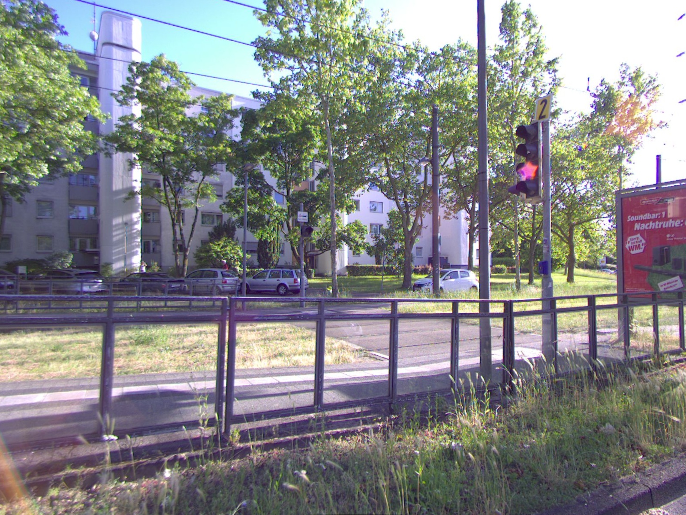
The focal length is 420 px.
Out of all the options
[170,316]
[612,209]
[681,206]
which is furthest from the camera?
[170,316]

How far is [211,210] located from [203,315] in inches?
1337

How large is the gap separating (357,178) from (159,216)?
23.0 meters

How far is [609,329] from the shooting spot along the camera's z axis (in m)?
9.24

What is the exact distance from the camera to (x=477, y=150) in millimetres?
4282

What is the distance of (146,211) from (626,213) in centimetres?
4488

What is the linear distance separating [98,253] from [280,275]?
69.5 ft

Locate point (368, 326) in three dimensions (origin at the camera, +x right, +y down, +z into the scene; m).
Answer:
(0.59, 1.50, 9.49)

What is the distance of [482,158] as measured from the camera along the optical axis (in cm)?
438

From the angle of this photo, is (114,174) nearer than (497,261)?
Yes

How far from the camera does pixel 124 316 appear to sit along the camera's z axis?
10.3 metres

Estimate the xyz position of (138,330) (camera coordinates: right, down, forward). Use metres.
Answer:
(-4.35, 1.49, 9.14)

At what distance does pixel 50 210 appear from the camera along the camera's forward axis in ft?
118

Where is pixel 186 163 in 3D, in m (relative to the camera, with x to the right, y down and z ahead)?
(-12.44, -7.21, 34.12)

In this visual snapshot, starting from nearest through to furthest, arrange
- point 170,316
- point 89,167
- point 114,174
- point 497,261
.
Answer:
1. point 170,316
2. point 114,174
3. point 89,167
4. point 497,261

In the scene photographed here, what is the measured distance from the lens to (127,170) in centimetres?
3551

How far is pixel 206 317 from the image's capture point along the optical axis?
36.5 ft

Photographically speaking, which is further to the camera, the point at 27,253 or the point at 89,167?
the point at 89,167

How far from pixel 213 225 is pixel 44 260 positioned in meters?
14.5

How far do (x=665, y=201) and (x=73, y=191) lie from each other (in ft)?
136

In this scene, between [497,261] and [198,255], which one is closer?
[198,255]

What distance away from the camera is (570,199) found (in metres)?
41.4

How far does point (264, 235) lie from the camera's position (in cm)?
4177
